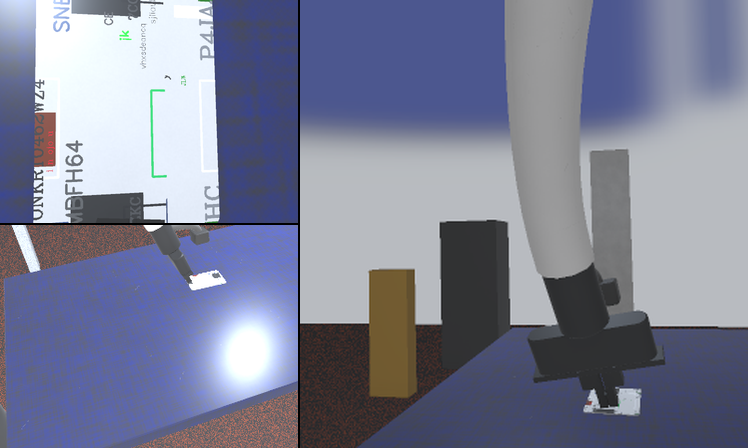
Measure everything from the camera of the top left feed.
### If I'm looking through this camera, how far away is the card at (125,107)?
It's roughly 98 mm from the lens.

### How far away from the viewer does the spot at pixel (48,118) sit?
Somewhere near 95 mm.

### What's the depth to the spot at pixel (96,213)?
95 mm or so.

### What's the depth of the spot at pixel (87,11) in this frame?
Around 99 mm.

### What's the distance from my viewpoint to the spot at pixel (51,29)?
It's roughly 97 mm from the lens.

